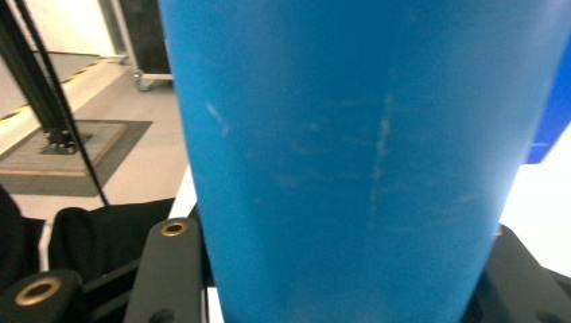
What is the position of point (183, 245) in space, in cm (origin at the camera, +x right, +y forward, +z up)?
(-2.7, 7.7, -2.2)

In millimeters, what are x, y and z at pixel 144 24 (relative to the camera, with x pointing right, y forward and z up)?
(-883, 1830, 858)

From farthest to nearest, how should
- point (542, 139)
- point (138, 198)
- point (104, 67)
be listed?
point (104, 67), point (138, 198), point (542, 139)

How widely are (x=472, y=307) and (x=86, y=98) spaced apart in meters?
2.339

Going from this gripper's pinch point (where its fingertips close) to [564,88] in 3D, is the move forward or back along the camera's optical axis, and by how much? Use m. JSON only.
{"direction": "forward", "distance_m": 0.150}

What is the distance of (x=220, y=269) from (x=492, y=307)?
60mm

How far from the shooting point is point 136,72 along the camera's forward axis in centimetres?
200.7

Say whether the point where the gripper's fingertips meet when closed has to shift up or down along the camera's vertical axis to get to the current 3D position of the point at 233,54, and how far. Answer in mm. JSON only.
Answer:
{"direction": "up", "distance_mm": 21}

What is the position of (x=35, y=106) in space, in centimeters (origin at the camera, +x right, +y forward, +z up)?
(-113.1, 131.8, 24.6)

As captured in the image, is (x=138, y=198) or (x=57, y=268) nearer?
(x=57, y=268)

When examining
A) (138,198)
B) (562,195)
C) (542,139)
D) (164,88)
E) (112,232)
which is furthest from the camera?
(164,88)

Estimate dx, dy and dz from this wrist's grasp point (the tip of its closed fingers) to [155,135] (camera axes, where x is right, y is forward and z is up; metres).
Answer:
(-0.709, 1.466, 0.146)

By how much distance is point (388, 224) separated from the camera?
0.159ft

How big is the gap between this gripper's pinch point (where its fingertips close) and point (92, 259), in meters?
0.328

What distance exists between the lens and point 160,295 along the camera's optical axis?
0.061 m

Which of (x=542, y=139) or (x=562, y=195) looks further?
(x=542, y=139)

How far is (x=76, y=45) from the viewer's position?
267.7cm

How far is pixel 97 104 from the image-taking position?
1856mm

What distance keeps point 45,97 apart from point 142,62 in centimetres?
76.7

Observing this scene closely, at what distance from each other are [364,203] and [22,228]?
15.90 inches

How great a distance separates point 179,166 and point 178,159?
0.059 m

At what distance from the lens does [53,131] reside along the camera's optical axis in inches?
55.17

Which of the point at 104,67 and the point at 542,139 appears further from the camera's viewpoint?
the point at 104,67

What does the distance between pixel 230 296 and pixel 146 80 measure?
7.367 ft

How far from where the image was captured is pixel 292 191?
4.7 cm

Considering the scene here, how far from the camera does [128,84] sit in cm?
212.2

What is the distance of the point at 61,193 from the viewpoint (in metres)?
1.215
